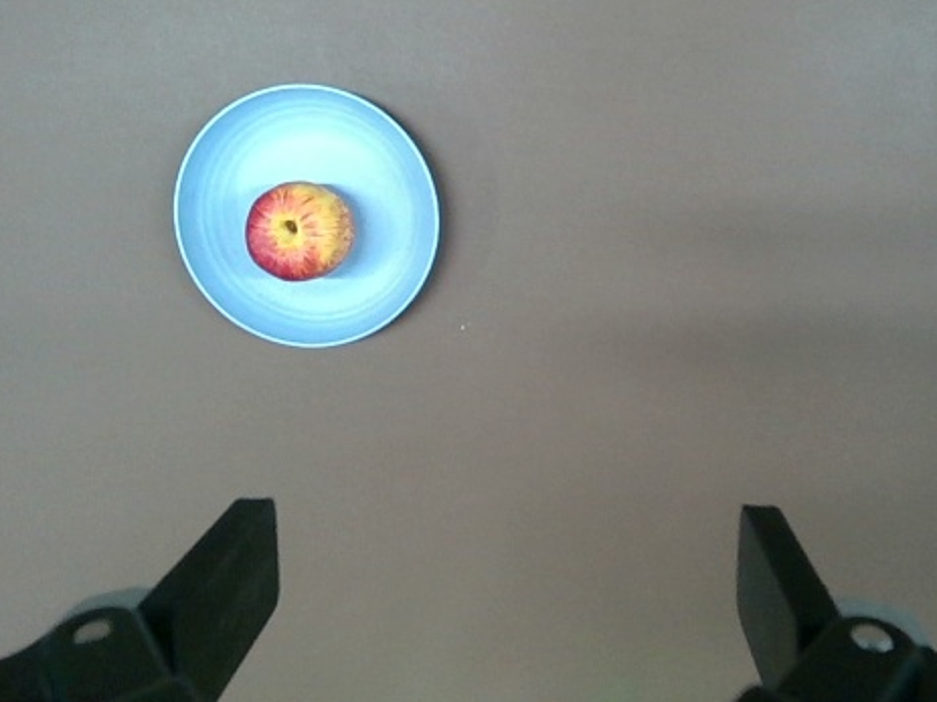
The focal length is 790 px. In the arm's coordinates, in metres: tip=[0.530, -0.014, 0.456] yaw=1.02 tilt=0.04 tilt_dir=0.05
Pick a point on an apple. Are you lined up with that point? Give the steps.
Apple: at (298, 229)
Spot straight below the gripper: (532, 261)
Error right in the image: about -0.163 m
Error up in the image: about 0.035 m
Image right, in the arm's axes = (cos(yaw), sin(yaw)) = (cos(1.02), sin(1.02)) = (0.523, 0.852)
Image up, in the arm's axes = (-sin(yaw), cos(yaw)) = (-0.852, 0.523)
Move = error right * image right + error up * image up = -0.163 * (0.523, 0.852) + 0.035 * (-0.852, 0.523) = (-0.115, -0.121) m
Target = tip + move = (0.530, -0.014) + (-0.115, -0.121) = (0.415, -0.135) m
Distance to move = sqrt((-0.115)^2 + (-0.121)^2) = 0.167 m
Lined up (within 0.02 m)? 0.167 >= 0.02, so no
